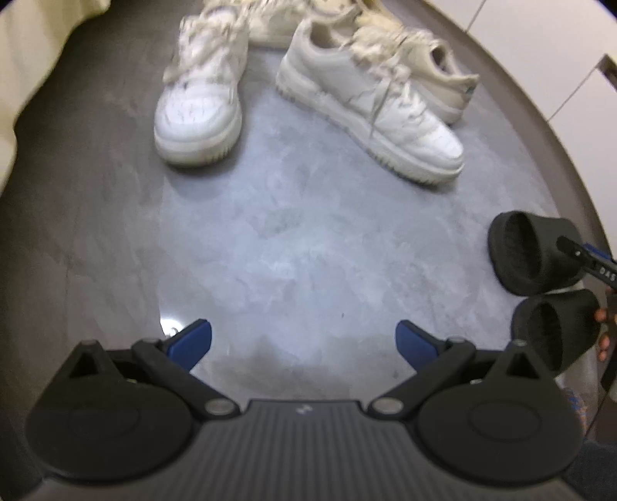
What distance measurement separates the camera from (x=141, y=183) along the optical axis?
270mm

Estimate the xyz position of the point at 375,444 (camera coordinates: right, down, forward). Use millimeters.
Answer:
(14, 39, 48)

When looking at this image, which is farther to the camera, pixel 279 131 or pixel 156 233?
pixel 279 131

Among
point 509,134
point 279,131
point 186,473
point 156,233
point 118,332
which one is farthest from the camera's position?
point 509,134

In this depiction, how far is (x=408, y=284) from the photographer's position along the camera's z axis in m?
0.28

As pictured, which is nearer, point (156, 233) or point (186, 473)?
point (186, 473)

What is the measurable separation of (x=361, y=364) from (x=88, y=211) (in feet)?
1.08

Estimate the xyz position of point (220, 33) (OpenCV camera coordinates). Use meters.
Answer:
(-0.098, -0.248, 0.236)

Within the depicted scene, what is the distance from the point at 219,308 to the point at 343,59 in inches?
11.36

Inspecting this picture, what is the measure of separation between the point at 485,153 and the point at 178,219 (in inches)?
18.83

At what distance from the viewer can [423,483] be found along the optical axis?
1.43 inches

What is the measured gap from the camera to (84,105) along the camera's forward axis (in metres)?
0.30

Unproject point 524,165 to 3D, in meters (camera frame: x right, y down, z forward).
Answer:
(0.431, -0.180, 0.425)

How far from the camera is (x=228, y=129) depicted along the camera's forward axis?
0.868 ft

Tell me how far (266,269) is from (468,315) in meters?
0.23

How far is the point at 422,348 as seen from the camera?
10.2 centimetres

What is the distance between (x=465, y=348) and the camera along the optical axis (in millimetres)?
85

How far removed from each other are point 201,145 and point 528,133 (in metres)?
0.63

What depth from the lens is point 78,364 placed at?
2.58 inches

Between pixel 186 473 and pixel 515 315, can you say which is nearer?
pixel 186 473

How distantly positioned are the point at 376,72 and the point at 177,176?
246 millimetres

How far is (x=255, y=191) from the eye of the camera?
11.39 inches

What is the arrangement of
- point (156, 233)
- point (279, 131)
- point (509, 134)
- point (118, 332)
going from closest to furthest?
point (118, 332)
point (156, 233)
point (279, 131)
point (509, 134)
